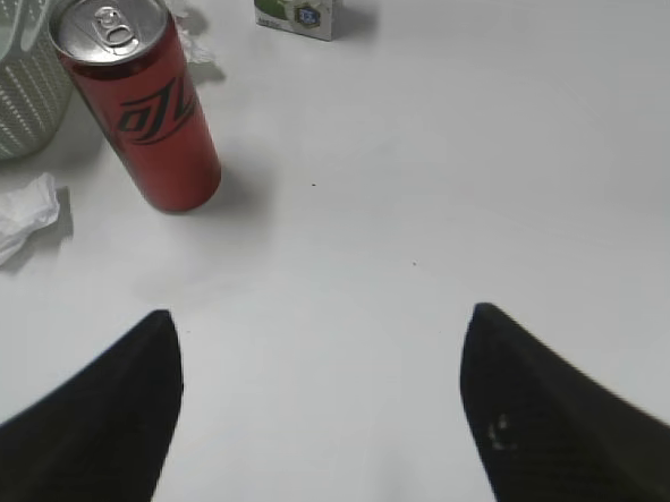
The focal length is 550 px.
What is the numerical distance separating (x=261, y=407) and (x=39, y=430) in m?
0.25

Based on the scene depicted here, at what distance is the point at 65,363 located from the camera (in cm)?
32.9

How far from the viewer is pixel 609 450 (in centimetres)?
7.1

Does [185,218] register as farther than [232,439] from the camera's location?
Yes

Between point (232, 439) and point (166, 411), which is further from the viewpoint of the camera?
point (232, 439)

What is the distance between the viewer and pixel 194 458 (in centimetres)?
30.9

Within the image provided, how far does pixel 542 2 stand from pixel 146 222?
0.35 metres

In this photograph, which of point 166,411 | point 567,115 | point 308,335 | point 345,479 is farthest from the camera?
point 567,115

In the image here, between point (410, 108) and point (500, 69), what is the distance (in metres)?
0.08

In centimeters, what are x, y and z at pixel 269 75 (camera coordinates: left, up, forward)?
(5.0, 13.2, 41.7)

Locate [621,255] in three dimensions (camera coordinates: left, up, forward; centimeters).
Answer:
(-18.3, -0.3, 35.8)

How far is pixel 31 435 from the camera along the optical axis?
0.07 metres

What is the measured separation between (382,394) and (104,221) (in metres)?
0.21

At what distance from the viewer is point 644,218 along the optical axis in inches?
14.54

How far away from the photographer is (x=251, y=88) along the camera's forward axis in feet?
1.35

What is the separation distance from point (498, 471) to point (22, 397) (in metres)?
0.30

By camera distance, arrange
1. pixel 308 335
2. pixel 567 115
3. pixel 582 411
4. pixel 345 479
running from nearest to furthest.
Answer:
pixel 582 411 < pixel 345 479 < pixel 308 335 < pixel 567 115

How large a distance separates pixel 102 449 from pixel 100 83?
21.3 cm

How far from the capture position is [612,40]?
43.2 cm

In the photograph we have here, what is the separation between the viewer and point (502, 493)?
0.10 metres

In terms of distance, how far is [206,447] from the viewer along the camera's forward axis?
12.25 inches

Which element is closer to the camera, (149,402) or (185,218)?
(149,402)

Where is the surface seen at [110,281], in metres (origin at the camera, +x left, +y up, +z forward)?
(0.140, -0.019, 0.349)
